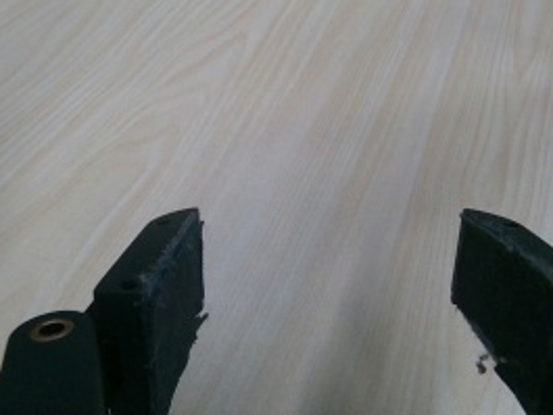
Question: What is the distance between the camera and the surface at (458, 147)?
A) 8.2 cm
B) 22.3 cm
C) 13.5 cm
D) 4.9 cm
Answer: B

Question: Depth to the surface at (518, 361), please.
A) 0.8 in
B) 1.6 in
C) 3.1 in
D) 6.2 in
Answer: C

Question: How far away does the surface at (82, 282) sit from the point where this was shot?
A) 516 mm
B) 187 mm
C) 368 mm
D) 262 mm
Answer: B

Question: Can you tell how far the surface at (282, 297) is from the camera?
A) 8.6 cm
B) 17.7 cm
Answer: B

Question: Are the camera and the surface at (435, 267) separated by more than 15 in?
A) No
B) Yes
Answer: A

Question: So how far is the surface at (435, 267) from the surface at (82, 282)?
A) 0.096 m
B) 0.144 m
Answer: B

